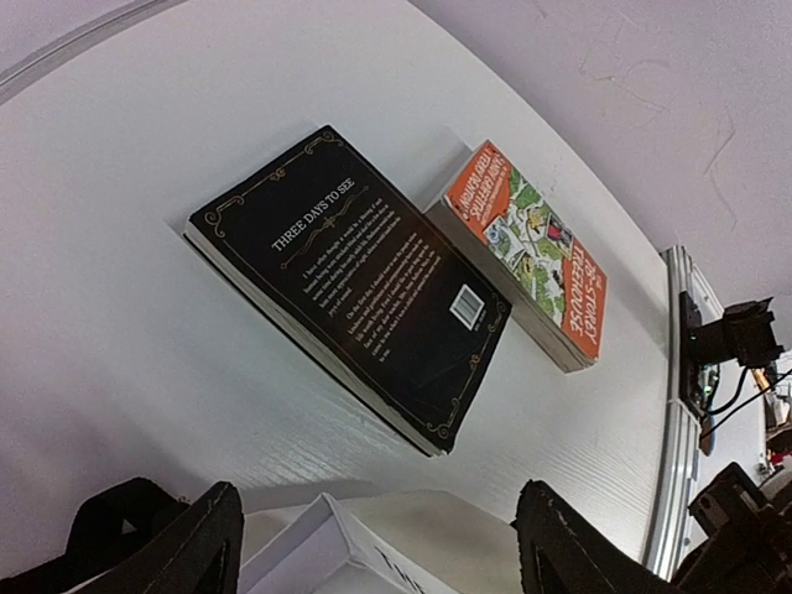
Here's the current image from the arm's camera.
<question>In a mirror-image copy of this photo, is the black book at (353, 291) to the right or left of the orange book at (532, 248)?
Options: left | right</question>
<answer>right</answer>
<question>Using clock directions with 12 straight ahead, is the orange book at (532, 248) nearer 3 o'clock or 9 o'clock for someone in front of the camera facing it?
Options: 9 o'clock | 3 o'clock</question>
<answer>9 o'clock</answer>
